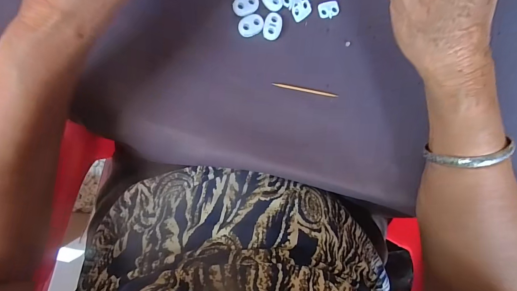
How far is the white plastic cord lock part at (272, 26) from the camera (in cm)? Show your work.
Endpoints: (275, 12), (269, 40)
True size ≈ 2.4 cm
Apparent size = √((275 − 269)² + (40 − 12)²) = 29 px
Focal length ≈ 290 px
Distance = focal length × true size / apparent size = 290 × 2.4 / 29 = 24.0 cm
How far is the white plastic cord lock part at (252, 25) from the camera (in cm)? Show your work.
Endpoints: (237, 25), (263, 25)
True size ≈ 2.2 cm
Apparent size = 263 − 237 = 26 px
Distance = focal length × true size / apparent size = 290 × 2.2 / 26 = 24.5 cm
